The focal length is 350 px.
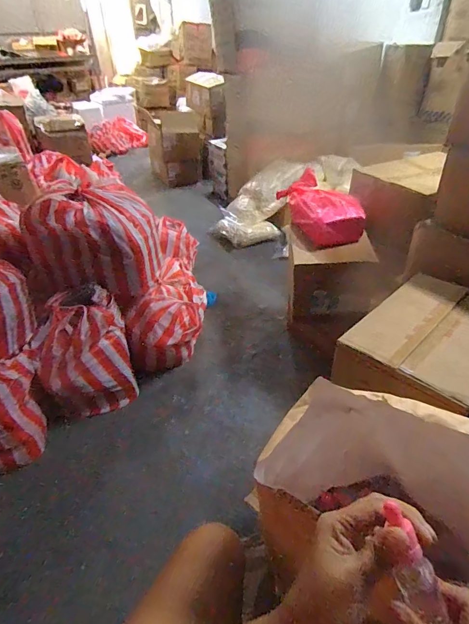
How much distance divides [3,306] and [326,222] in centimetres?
108.7

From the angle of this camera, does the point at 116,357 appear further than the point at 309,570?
Yes

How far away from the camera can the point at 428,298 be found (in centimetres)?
88.3

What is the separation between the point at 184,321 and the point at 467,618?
3.965 feet

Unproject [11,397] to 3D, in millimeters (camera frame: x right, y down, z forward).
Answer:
(-693, 267, 1109)

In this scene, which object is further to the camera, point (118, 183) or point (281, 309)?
point (281, 309)

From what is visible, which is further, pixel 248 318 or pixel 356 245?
pixel 248 318

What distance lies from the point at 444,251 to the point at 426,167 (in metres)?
0.67

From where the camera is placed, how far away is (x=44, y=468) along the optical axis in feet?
3.90

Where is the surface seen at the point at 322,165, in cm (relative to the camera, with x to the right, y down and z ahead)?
(59.4, -98.3, 238.8)

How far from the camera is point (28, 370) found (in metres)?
1.12

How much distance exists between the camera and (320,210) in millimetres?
1203

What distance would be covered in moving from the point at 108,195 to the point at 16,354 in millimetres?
619

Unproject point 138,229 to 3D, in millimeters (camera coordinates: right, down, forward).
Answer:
(-332, -286, 1234)

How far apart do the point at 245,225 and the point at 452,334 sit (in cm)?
167.2

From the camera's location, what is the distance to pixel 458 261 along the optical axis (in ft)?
3.33

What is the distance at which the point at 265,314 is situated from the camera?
5.888 ft

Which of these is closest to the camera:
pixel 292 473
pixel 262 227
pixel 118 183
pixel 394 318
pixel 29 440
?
pixel 292 473

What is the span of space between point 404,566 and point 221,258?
210.8 cm

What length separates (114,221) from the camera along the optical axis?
119.9 cm

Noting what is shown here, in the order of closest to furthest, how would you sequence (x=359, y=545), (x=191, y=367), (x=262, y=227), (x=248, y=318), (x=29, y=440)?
(x=359, y=545), (x=29, y=440), (x=191, y=367), (x=248, y=318), (x=262, y=227)

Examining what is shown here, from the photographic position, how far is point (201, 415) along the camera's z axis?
52.43 inches

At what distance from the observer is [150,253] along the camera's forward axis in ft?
4.38
